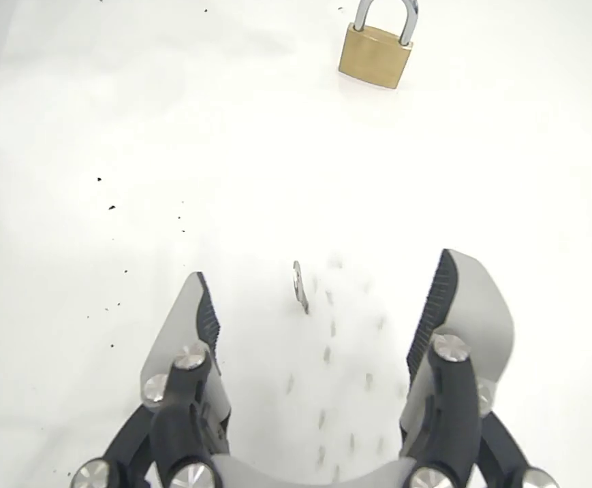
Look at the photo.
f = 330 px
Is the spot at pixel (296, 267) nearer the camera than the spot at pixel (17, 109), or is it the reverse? spot at pixel (296, 267)
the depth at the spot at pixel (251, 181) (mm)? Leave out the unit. 202
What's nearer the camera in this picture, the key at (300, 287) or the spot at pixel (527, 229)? key at (300, 287)
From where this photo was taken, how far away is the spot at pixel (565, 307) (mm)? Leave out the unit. 180
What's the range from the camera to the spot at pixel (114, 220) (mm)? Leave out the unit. 188
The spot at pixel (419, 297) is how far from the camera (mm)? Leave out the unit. 175
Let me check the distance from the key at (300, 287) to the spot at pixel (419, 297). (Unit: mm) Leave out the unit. 66
